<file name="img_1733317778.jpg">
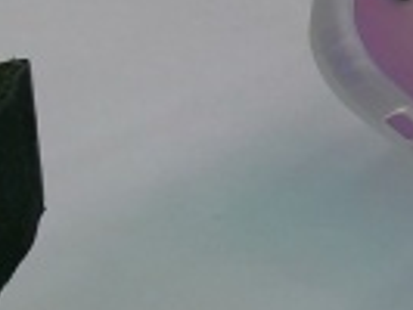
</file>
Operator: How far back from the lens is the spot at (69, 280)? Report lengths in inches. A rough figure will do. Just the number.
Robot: 9
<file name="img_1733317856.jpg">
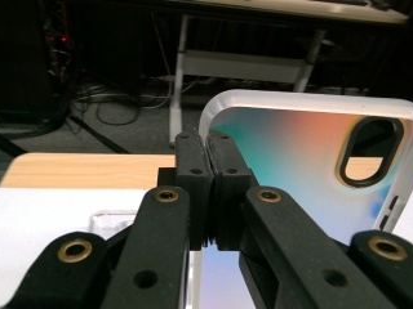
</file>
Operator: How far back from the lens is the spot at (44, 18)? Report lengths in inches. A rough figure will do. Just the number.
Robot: 55
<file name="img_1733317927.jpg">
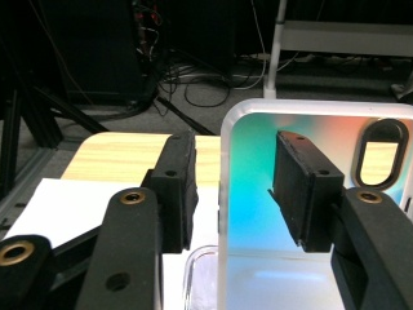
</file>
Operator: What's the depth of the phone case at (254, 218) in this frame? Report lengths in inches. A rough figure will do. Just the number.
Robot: 5
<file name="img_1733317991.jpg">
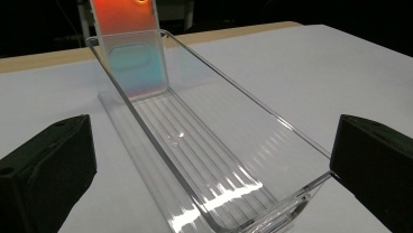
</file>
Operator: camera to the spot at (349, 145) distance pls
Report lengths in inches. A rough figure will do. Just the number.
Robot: 3
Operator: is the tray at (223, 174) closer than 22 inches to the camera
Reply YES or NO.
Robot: YES
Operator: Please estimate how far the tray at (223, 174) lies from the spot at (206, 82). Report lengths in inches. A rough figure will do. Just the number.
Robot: 4
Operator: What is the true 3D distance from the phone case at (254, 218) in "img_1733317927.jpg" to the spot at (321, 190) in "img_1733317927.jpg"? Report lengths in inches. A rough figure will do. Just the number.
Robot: 2
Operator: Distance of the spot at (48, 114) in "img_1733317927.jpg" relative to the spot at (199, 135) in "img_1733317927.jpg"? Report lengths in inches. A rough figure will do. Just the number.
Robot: 25
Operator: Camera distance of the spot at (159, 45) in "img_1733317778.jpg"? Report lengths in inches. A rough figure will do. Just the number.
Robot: 12
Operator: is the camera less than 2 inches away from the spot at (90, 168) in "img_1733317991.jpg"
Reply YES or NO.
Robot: NO
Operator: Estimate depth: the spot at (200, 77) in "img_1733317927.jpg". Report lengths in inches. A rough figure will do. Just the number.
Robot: 66
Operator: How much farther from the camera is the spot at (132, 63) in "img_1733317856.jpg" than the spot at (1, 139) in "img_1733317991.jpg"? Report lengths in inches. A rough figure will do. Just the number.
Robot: 51
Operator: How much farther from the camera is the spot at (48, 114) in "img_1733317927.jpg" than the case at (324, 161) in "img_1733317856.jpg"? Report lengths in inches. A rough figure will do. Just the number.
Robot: 41
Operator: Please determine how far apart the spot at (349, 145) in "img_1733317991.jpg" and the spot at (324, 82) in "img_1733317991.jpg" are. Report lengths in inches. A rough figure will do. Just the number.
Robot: 15
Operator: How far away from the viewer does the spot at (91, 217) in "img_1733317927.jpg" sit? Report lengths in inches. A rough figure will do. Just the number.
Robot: 9
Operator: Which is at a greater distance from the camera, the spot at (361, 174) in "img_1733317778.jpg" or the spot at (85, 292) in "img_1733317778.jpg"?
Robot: spot at (361, 174) in "img_1733317778.jpg"
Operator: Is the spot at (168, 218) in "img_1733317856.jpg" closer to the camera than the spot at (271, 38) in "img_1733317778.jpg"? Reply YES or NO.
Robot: YES
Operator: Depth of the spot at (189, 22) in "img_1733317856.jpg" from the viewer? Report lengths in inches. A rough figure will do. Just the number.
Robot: 55
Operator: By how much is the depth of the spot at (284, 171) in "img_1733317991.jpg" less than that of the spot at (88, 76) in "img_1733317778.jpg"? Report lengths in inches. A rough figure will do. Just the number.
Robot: 3
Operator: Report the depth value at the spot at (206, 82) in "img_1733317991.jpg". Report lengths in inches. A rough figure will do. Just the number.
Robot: 11
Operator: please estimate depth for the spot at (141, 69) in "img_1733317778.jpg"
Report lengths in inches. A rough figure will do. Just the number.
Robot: 12
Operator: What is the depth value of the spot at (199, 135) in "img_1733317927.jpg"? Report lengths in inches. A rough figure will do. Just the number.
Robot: 51
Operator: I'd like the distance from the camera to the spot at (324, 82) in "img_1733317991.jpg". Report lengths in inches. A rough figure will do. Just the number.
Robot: 16
